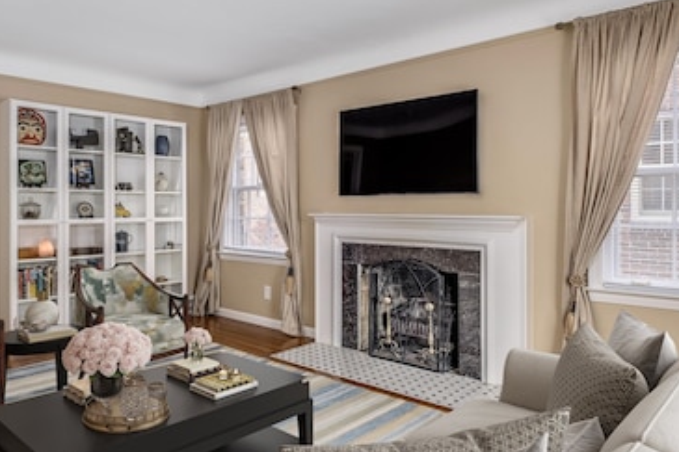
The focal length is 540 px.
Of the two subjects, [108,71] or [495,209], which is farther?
[108,71]

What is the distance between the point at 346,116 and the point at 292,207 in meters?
1.03

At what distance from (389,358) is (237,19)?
9.31 ft

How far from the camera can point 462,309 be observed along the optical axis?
4000 millimetres

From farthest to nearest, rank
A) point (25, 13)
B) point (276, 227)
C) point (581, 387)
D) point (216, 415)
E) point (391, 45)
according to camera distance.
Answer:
point (276, 227)
point (391, 45)
point (25, 13)
point (216, 415)
point (581, 387)

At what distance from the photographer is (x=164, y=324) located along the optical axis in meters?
3.79

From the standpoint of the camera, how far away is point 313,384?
3785 millimetres

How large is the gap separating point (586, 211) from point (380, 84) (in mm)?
1959

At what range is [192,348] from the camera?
2684 millimetres

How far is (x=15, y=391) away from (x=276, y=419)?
2106 mm

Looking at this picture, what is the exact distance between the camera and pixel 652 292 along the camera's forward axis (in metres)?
3.26

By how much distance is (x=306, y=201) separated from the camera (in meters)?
5.09

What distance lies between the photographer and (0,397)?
289 centimetres

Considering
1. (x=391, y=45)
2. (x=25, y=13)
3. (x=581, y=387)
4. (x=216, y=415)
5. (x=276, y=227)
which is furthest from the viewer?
(x=276, y=227)

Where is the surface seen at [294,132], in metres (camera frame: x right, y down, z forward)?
(-0.43, -0.89, 5.07)

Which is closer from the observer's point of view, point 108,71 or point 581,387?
point 581,387

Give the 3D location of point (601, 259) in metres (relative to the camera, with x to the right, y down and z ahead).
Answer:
(1.63, 0.20, 3.46)

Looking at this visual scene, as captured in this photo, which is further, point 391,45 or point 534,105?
point 391,45

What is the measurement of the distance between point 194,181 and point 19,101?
2.02 metres

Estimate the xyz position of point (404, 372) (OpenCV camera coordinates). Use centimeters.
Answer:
(47, 108, 405)

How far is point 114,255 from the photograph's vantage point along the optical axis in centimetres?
517

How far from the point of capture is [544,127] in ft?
11.8

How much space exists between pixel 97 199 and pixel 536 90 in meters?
4.02
